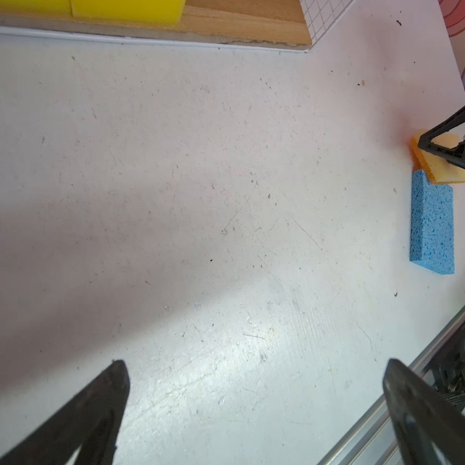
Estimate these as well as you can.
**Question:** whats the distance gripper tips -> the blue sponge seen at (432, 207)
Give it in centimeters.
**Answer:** Around 35.5 cm.

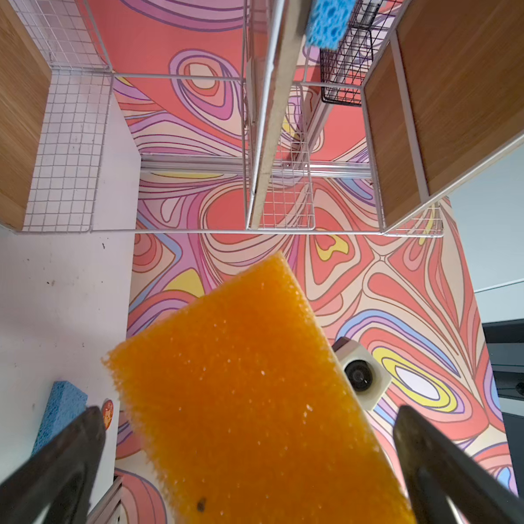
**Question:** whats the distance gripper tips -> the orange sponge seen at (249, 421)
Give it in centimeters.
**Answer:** Around 1.1 cm.

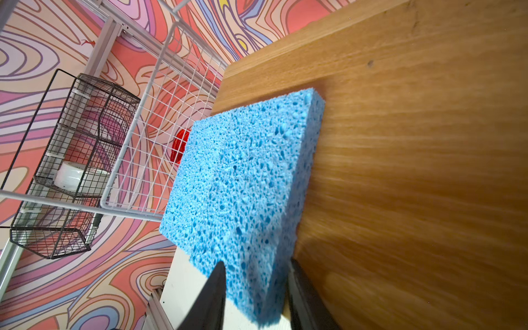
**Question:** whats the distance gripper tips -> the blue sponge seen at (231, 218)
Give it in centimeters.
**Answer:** Around 3.4 cm.

